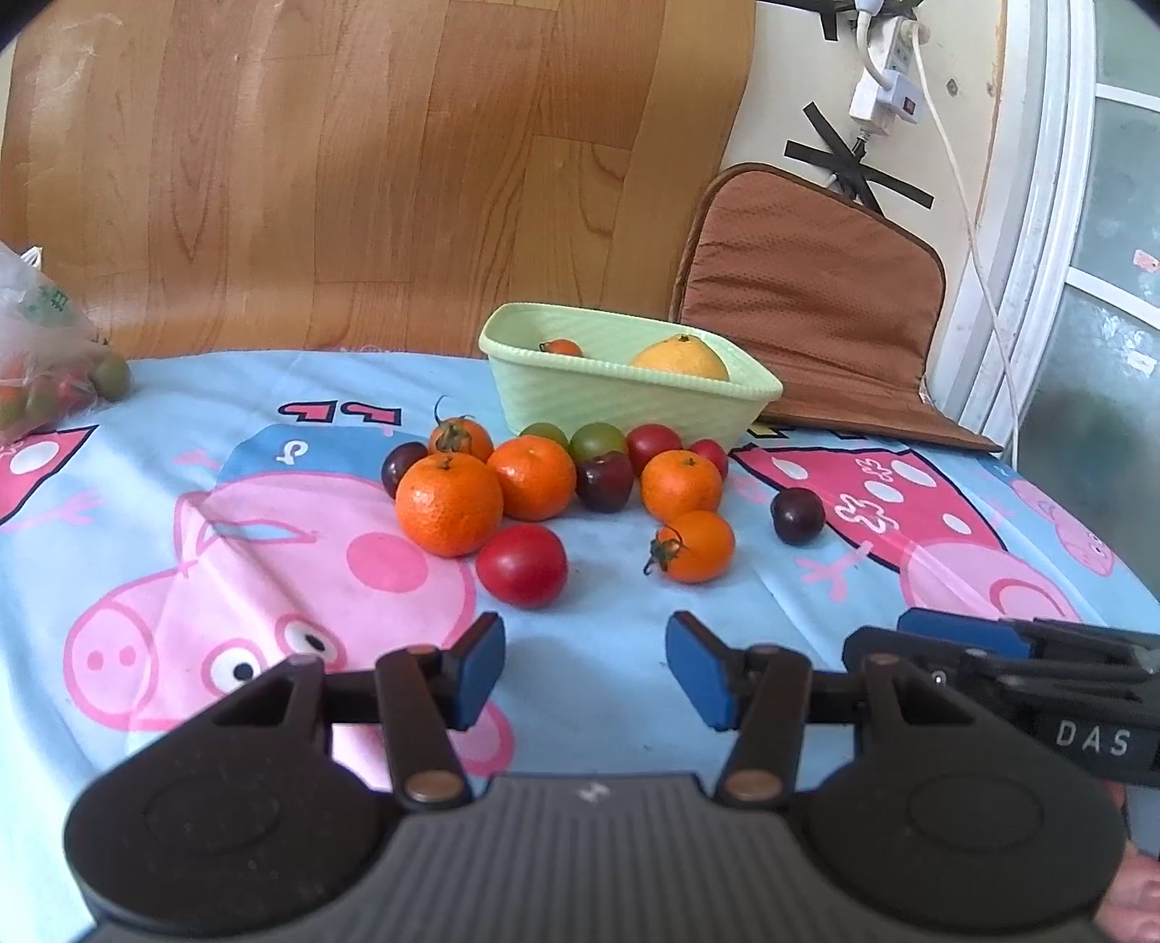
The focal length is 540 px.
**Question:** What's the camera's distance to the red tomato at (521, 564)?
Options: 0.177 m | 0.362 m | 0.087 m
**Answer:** 0.177 m

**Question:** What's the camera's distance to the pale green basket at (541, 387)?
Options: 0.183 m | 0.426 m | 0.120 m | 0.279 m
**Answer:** 0.279 m

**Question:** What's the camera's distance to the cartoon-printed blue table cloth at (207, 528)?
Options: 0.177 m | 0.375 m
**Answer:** 0.177 m

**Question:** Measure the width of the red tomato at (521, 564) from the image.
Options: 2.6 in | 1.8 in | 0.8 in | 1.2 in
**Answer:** 1.2 in

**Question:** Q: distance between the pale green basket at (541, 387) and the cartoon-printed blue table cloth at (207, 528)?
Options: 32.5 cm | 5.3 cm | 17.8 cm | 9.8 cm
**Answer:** 17.8 cm

